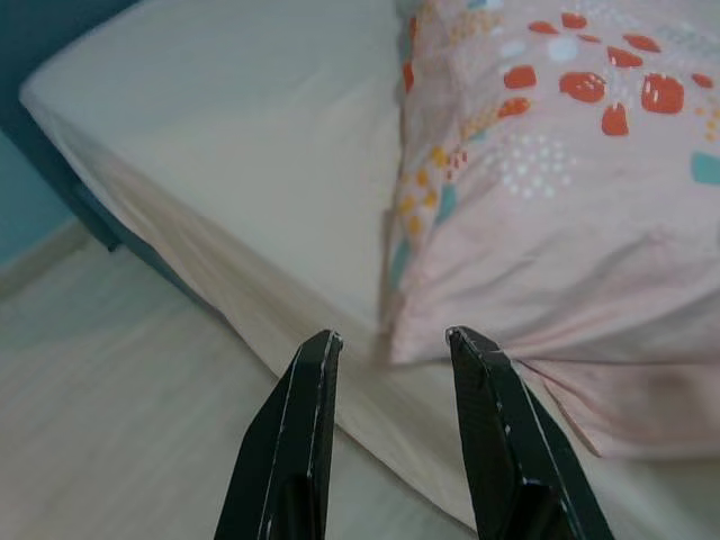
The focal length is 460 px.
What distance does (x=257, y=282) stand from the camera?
0.51 m

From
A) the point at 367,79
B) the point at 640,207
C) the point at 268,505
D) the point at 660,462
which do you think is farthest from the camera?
the point at 367,79

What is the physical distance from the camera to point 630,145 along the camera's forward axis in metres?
0.33

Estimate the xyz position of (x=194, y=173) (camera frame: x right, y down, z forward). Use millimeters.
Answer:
(-204, -117, 551)

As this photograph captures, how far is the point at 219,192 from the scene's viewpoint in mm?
532

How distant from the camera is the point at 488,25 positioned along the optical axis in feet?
1.40

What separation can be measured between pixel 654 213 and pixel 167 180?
501mm

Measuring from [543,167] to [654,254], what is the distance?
9.5 centimetres

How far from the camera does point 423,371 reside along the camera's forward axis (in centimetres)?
41.0

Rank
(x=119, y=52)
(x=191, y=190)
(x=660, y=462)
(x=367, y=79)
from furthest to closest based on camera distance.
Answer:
(x=119, y=52), (x=367, y=79), (x=191, y=190), (x=660, y=462)

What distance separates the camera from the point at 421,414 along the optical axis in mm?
442

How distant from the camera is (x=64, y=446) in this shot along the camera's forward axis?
2.722 feet

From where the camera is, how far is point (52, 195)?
0.93m

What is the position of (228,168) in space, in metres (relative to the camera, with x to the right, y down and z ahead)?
(-0.162, -0.124, 0.551)

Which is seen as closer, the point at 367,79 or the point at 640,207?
the point at 640,207

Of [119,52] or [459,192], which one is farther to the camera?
[119,52]

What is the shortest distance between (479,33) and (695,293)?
0.29 m

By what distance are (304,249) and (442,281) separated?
19.8cm

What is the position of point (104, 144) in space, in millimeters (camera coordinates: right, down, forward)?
(-344, -168, 605)

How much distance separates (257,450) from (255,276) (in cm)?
43.9

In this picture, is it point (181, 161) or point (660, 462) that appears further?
point (181, 161)

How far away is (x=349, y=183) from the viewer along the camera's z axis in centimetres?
52.1

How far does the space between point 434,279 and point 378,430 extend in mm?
284
